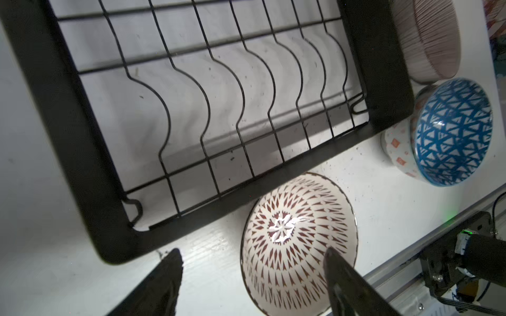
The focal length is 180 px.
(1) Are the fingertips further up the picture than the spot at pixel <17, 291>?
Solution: yes
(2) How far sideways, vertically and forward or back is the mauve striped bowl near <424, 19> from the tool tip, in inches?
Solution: right by 9.0, then up by 5.2, then forward by 8.5
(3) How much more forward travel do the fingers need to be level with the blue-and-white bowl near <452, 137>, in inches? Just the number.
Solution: 6.4
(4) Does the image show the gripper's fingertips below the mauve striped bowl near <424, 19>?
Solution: yes
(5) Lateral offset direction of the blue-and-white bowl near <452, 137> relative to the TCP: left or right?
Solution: right
